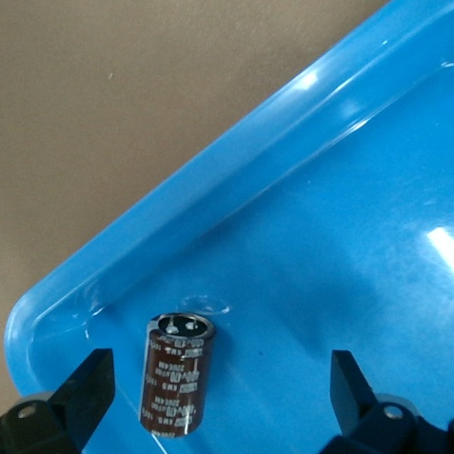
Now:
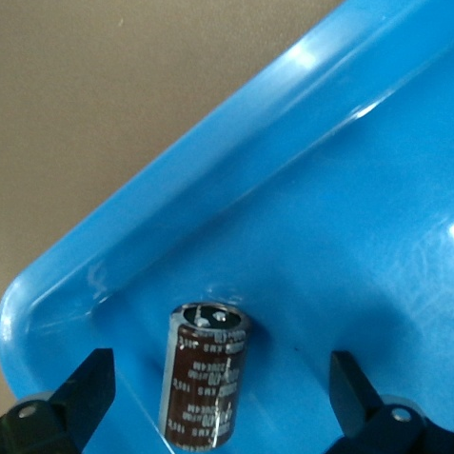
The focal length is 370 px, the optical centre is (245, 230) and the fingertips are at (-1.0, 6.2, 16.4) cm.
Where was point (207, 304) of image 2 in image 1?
[180, 314]
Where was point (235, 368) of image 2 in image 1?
[196, 369]
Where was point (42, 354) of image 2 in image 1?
[44, 360]
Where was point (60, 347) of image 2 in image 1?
[60, 353]
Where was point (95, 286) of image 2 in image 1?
[90, 301]
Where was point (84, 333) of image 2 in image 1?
[80, 340]
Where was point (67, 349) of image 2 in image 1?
[65, 355]
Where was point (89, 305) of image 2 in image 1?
[85, 317]
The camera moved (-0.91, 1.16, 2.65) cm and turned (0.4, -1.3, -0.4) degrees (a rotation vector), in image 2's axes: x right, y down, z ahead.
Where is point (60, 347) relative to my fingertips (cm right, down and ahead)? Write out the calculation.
In image 1: (60, 353)
Lens distortion: small
Without the rotation = (60, 353) rotated by (-0.4, 1.3, 0.4) degrees = (69, 353)
Shift in x = 69 − 60 = 9 px, too small to triangulate
Depth ≈ 15.0 cm
Right of the camera = (x − centre x) × depth / focal length = (60 − 245) × 15.0 / 370 = -7.5 cm
Down from the camera = (y − centre y) × depth / focal length = (347 − 230) × 15.0 / 370 = 4.7 cm
Offset = (right, down, depth) − fingertips = (-7.5, 4.7, 15.0) − (-1.0, 6.2, 16.4) = (-6.5, -1.5, -1.4) cm
Would the fingertips close on that exact spot? no
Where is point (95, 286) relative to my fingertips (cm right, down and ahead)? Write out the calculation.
In image 1: (90, 301)
Lens distortion: small
Without the rotation = (90, 301) rotated by (-0.4, 1.3, 0.4) degrees = (99, 302)
Shift in y = 302 − 286 = 16 px
Pixels from centre = 302 − 230 = 72 px
Depth = (focal length × move down − pixels from centre × move ahead) / shift = (370 × 1.16 − 72 × 2.65) / 16 = (429.2 − 190.8) / 16 = 238.4 / 16 = 14.9 cm
Right of the camera = (x − centre x) × depth / focal length = (95 − 245) × 14.9 / 370 = -6.0 cm
Down from the camera = (y − centre y) × depth / focal length = (286 − 230) × 14.9 / 370 = 2.3 cm
Offset = (right, down, depth) − fingertips = (-6.0, 2.3, 14.9) − (-1.0, 6.2, 16.4) = (-5.0, -3.9, -1.5) cm
Would the fingertips close on that exact spot? no
